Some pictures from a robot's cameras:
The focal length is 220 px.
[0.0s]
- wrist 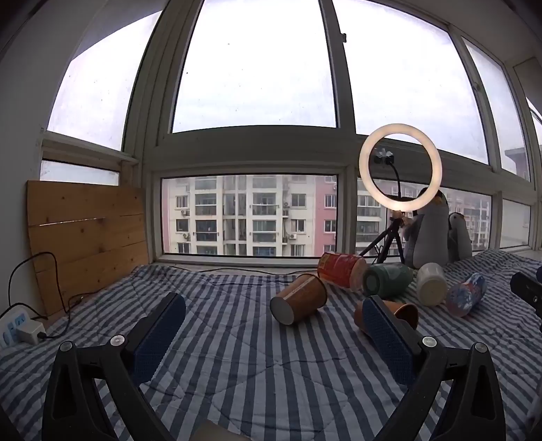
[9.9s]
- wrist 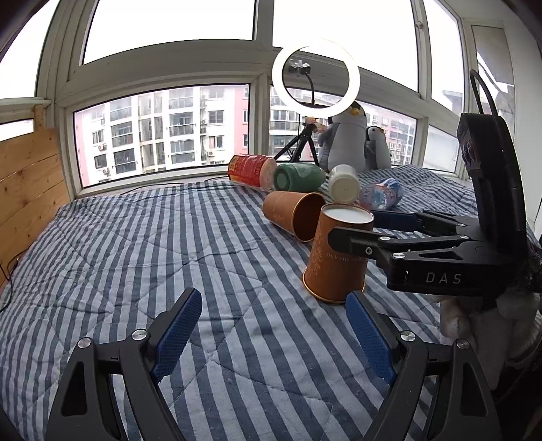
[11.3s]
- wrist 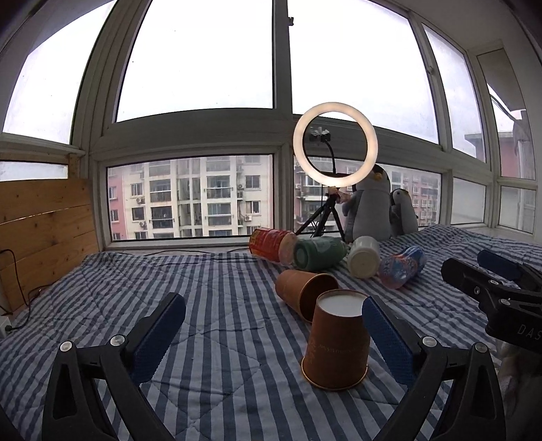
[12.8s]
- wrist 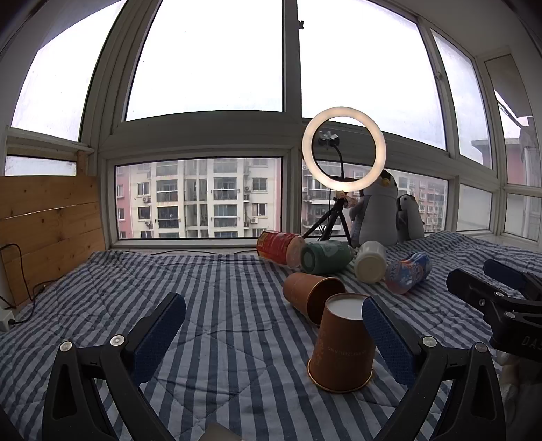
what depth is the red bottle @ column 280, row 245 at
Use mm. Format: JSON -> {"estimate_mm": 493}
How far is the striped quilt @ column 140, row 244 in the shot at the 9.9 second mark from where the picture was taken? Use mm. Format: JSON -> {"estimate_mm": 292}
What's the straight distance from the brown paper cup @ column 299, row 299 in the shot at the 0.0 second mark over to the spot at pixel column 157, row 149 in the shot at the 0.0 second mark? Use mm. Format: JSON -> {"estimate_mm": 687}
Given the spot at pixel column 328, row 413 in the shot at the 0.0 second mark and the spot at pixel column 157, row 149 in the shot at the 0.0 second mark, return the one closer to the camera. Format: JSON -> {"estimate": "spot at pixel column 328, row 413 in the shot at the 0.0 second mark"}
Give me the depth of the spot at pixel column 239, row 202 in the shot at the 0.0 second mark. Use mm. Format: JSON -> {"estimate_mm": 739}
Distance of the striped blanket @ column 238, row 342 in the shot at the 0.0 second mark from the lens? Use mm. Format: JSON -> {"estimate_mm": 275}
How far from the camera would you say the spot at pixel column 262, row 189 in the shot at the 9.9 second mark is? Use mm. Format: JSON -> {"estimate_mm": 502}
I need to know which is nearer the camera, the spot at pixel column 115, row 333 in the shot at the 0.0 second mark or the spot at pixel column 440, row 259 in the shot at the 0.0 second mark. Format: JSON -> {"estimate": "spot at pixel column 115, row 333 in the shot at the 0.0 second mark"}
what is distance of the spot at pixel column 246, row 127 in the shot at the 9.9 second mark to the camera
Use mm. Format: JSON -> {"estimate_mm": 702}
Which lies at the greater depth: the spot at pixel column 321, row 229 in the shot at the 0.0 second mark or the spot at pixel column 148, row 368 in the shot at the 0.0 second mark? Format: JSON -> {"estimate": "spot at pixel column 321, row 229 in the shot at the 0.0 second mark"}
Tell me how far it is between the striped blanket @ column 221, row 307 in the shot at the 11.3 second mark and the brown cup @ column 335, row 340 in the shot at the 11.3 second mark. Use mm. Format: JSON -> {"estimate_mm": 225}
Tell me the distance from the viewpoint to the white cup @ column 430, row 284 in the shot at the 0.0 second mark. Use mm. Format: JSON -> {"estimate_mm": 329}
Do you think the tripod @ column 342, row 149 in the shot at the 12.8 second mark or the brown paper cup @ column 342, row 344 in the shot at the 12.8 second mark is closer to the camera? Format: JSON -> {"estimate": "brown paper cup"}
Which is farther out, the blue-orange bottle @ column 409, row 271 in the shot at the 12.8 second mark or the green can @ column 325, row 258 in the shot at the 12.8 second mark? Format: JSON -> {"estimate": "green can"}
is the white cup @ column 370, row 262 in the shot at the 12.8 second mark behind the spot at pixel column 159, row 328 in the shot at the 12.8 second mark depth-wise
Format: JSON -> {"estimate": true}
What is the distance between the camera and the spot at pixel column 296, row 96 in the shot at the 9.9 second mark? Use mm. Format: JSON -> {"estimate_mm": 620}
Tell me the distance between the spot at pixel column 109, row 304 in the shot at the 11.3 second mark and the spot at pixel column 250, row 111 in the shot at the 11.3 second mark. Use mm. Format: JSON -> {"estimate_mm": 659}
